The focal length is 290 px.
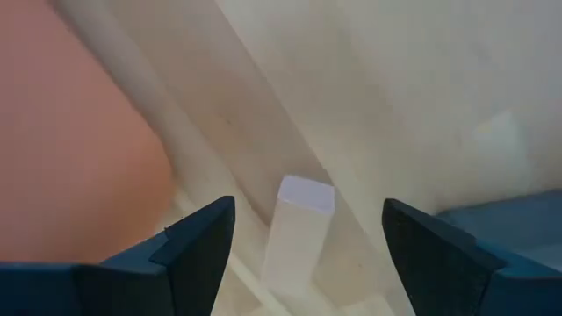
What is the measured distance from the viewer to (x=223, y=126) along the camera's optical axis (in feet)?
0.564

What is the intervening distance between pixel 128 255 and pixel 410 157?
0.147 meters

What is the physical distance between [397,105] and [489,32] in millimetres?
51

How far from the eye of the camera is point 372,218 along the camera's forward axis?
0.592 ft

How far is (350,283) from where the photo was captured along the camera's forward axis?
204 millimetres

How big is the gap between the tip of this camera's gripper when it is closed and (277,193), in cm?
7.6

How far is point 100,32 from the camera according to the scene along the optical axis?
0.524 feet

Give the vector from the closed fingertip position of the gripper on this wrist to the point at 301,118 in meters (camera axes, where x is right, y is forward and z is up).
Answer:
(0.000, 0.053, 0.043)

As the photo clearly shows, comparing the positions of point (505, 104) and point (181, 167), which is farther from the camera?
point (181, 167)

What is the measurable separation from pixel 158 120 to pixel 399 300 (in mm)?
207

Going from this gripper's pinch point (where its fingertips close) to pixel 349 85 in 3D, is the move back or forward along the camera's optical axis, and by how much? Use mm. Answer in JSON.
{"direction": "forward", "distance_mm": 42}

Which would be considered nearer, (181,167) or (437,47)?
(437,47)

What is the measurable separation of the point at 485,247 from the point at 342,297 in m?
0.164

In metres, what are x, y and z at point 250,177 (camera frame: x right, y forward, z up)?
(-0.021, 0.183, -0.011)

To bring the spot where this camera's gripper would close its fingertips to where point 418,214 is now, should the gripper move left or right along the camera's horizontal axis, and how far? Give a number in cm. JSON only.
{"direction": "right", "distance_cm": 3.1}

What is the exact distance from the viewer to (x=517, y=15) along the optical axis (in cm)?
12.8

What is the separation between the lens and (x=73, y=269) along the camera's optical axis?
36mm

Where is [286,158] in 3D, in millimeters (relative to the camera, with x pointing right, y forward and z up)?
(2, 173, 1)

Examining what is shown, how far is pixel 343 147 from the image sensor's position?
16.5 centimetres

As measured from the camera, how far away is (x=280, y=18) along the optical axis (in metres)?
0.144

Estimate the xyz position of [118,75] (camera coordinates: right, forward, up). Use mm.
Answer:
(-98, 168, 51)

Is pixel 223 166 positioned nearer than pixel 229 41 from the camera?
No

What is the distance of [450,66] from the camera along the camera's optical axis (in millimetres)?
140

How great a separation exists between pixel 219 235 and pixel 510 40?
0.512ft

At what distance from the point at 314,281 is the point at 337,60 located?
0.504 feet
